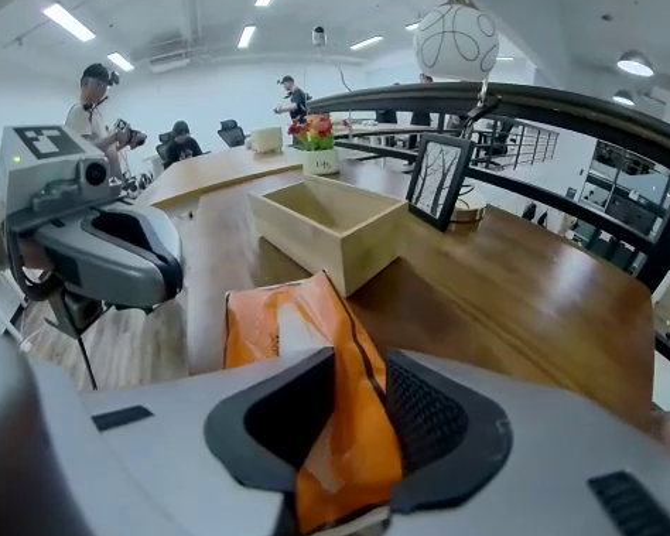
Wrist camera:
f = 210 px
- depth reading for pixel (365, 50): 383.7 centimetres
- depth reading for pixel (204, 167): 94.2 centimetres
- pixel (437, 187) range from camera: 32.0 centimetres
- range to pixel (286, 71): 371.2 centimetres
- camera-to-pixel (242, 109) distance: 382.8 centimetres
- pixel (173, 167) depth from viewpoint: 115.3 centimetres
